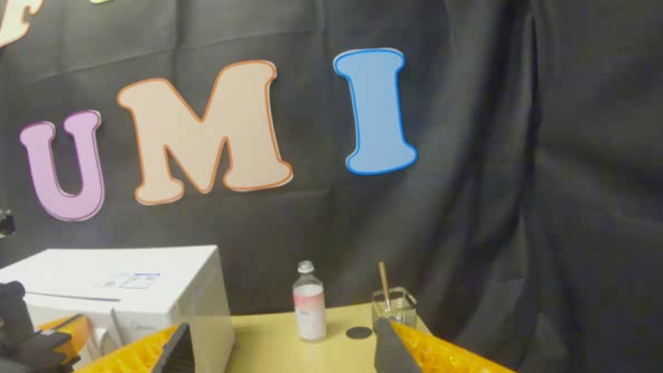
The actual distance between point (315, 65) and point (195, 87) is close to 266 millimetres.
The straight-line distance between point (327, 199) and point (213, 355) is 425 millimetres.
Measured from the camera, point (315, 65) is 722 millimetres away.
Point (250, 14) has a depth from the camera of 697 millimetres.
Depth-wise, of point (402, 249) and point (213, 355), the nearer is point (213, 355).
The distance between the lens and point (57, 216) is 724 millimetres.
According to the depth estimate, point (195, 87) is 709 millimetres from the camera.
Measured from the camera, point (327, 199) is 765 millimetres away.
